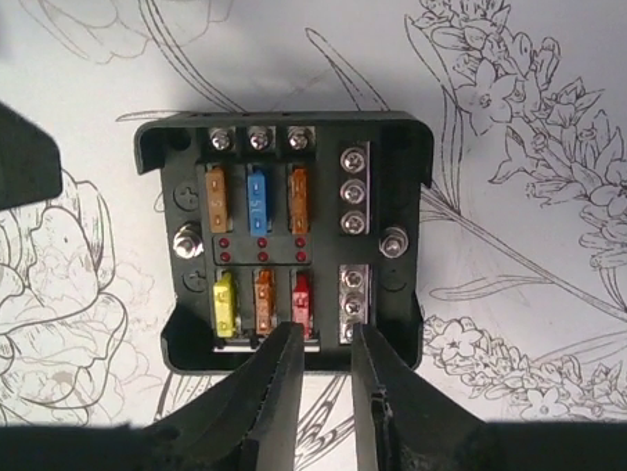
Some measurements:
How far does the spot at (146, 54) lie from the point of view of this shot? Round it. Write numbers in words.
nineteen centimetres

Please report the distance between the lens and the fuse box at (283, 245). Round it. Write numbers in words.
eighteen centimetres

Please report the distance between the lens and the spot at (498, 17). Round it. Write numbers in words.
eighteen centimetres

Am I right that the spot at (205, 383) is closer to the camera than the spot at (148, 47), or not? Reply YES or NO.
NO

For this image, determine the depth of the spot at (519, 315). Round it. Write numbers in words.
twenty-one centimetres

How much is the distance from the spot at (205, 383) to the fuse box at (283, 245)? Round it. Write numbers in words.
eight centimetres

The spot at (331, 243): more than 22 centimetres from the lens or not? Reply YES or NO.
NO

